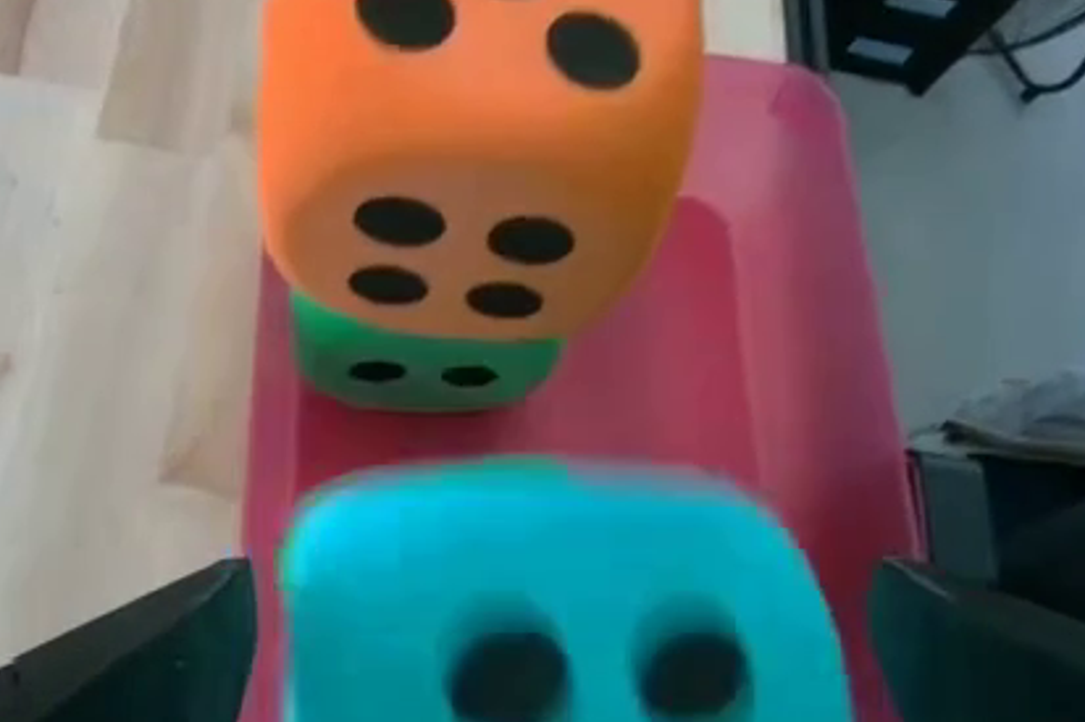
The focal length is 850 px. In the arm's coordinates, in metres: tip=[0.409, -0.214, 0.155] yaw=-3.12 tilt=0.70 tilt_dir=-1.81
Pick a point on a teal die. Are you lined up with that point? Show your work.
Teal die: pixel (568, 704)
Spot straight below the gripper: (555, 596)
Error right in the picture ≈ 0.002 m
Error up in the picture ≈ -0.014 m
Picture right, in the arm's axes = (cos(yaw), sin(yaw)) = (cos(-3.12), sin(-3.12)) = (-1.000, -0.022)
Picture up, in the arm's axes = (-sin(yaw), cos(yaw)) = (0.022, -1.000)
Move = error right × picture right + error up × picture up = 0.002 × (-1.000, -0.022) + (-0.014) × (0.022, -1.000) = (-0.002, 0.014) m
New position = tip + move = (0.409, -0.214) + (-0.002, 0.014) = (0.407, -0.200) m
Length of the move = √((-0.002)² + 0.014²) = 0.014 m
Lined up (within 0.02 m)? 0.014 < 0.02, so yes
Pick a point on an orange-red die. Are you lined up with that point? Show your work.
Orange-red die: pixel (479, 82)
Spot straight below the gripper: (555, 596)
Error right in the picture ≈ -0.011 m
Error up in the picture ≈ 0.083 m
Picture right, in the arm's axes = (cos(yaw), sin(yaw)) = (cos(-3.12), sin(-3.12)) = (-1.000, -0.022)
Picture up, in the arm's axes = (-sin(yaw), cos(yaw)) = (0.022, -1.000)
Move = error right × picture right + error up × picture up = -0.011 × (-1.000, -0.022) + 0.083 × (0.022, -1.000) = (0.013, -0.083) m
New position = tip + move = (0.409, -0.214) + (0.013, -0.083) = (0.422, -0.297) m
Length of the move = √(0.013² + (-0.083)²) = 0.084 m
Lined up (within 0.02 m)? 0.084 ≥ 0.02, so no
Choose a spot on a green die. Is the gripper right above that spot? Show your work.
Green die: pixel (382, 368)
Spot straight below the gripper: (555, 596)
Error right in the picture ≈ -0.016 m
Error up in the picture ≈ 0.082 m
Picture right, in the arm's axes = (cos(yaw), sin(yaw)) = (cos(-3.12), sin(-3.12)) = (-1.000, -0.022)
Picture up, in the arm's axes = (-sin(yaw), cos(yaw)) = (0.022, -1.000)
Move = error right × picture right + error up × picture up = -0.016 × (-1.000, -0.022) + 0.082 × (0.022, -1.000) = (0.018, -0.082) m
New position = tip + move = (0.409, -0.214) + (0.018, -0.082) = (0.427, -0.296) m
Length of the move = √(0.018² + (-0.082)²) = 0.084 m
Lined up (within 0.02 m)? 0.084 ≥ 0.02, so no
